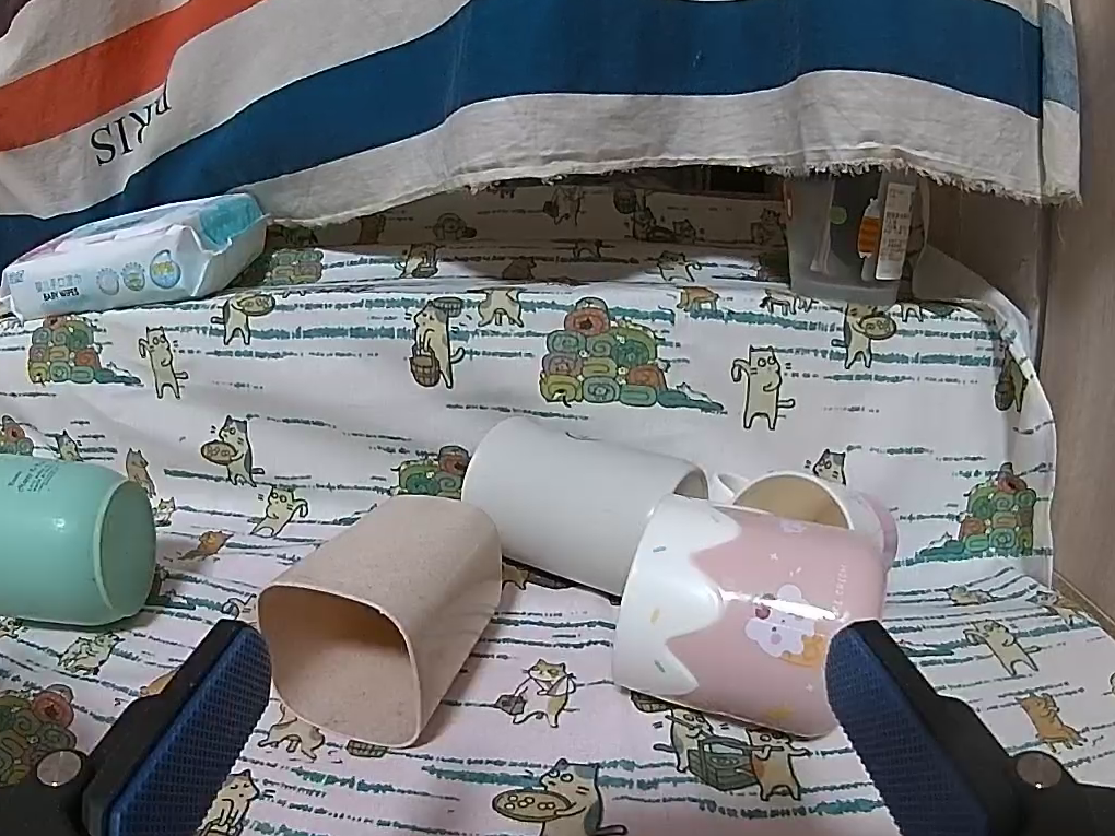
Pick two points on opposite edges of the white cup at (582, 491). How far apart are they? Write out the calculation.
True size ≈ 7.2 cm
Edge pixels: (555, 575), (599, 443)
Size in pixels = √((599 − 555)² + (575 − 443)²) = 139 px
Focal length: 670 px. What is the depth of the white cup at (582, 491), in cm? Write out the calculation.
Distance from the camera = focal length × true size / size in pixels = 670 × 7.2 / 139 = 34.7 cm
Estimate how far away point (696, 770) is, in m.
0.222
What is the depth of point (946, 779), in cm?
6.5
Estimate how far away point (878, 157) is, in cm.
29.5
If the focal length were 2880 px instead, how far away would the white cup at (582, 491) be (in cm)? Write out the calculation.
Distance from the camera = focal length × true size / size in pixels = 2880 × 7.2 / 139 = 149.2 cm
